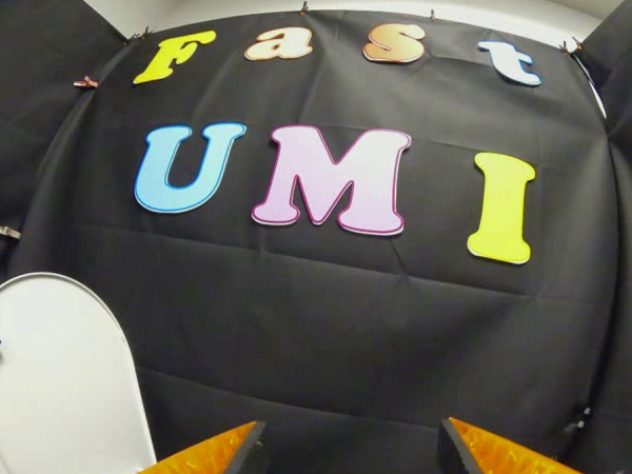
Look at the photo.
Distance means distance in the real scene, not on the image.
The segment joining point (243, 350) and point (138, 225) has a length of 515 mm.
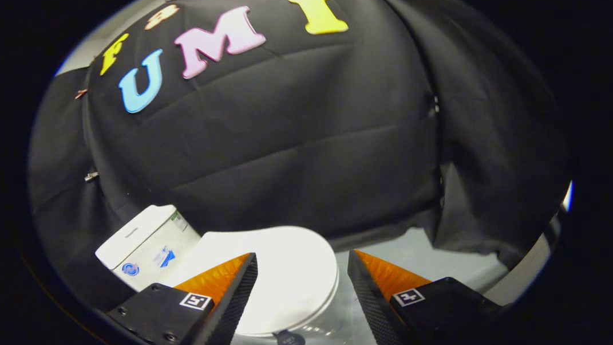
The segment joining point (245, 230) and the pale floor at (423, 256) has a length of 779 mm.
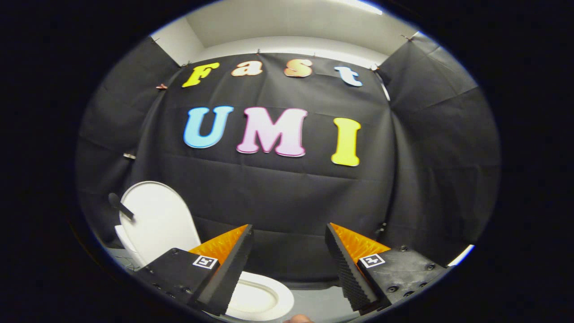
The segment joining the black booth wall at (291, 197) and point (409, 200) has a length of 739 mm.
